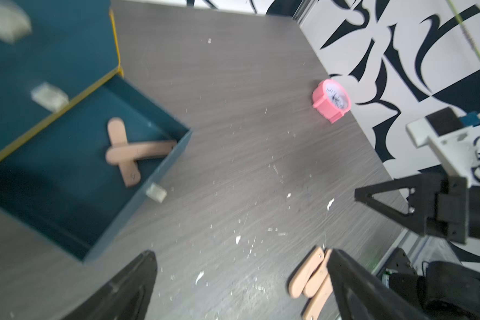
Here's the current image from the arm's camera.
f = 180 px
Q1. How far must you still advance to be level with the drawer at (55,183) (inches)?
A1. 5.2 in from the fingertips.

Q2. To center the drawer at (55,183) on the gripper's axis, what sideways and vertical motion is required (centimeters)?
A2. The gripper should go 23.4 cm to the left and 4.5 cm down.

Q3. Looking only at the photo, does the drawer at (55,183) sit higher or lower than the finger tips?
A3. In the photo, the drawer at (55,183) appears higher than the finger tips.

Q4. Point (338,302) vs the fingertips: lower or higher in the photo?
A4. In the photo, point (338,302) appears lower than the fingertips.

